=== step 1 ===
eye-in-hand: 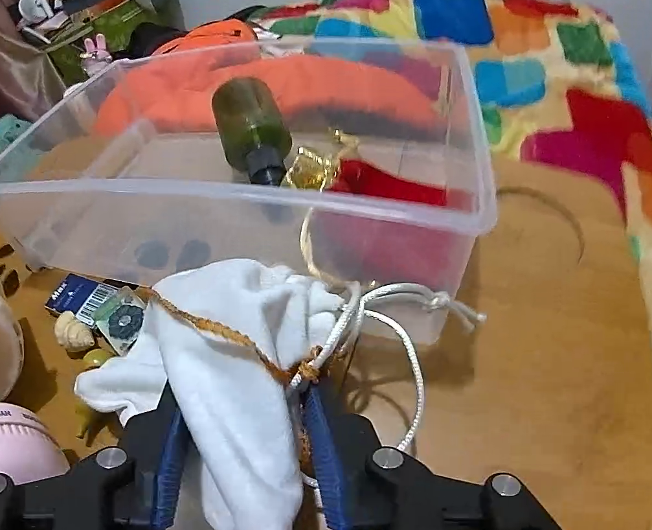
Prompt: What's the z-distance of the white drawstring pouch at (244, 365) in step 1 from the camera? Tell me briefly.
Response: The white drawstring pouch at (244, 365) in step 1 is at a depth of 9.9 cm.

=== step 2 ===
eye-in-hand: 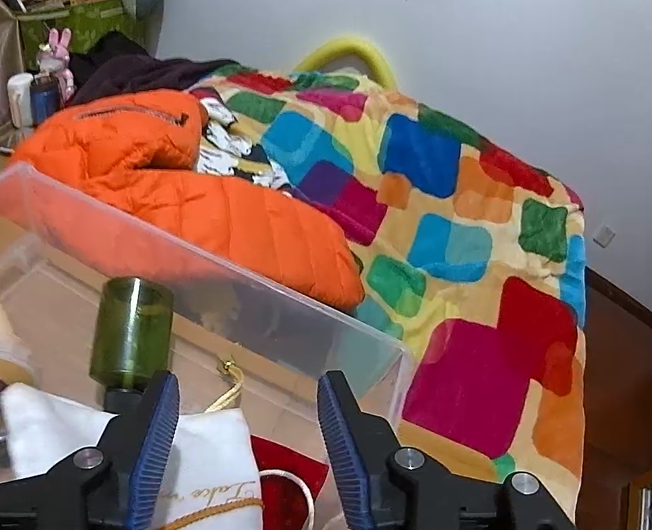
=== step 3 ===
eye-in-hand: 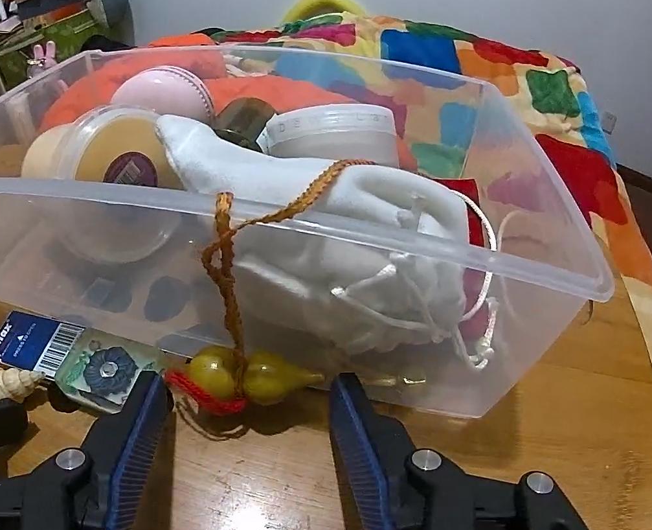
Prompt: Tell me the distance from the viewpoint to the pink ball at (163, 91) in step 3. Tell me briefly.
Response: In camera coordinates, the pink ball at (163, 91) in step 3 has a depth of 19.1 cm.

